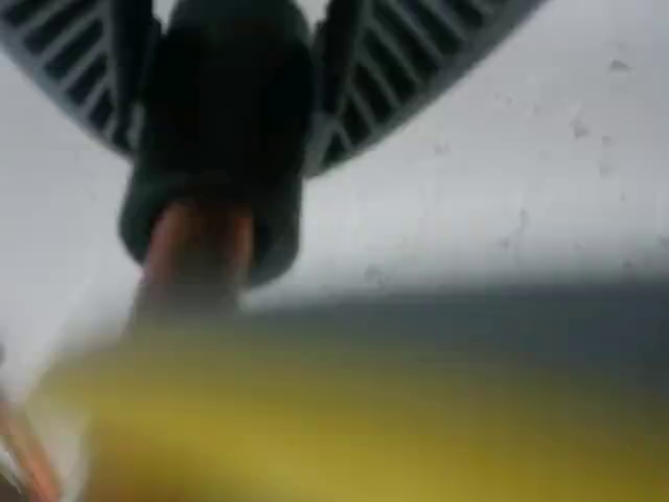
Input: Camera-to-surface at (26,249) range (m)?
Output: 0.280
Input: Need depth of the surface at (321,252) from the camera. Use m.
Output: 0.298
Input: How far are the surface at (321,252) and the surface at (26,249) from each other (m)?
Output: 0.174
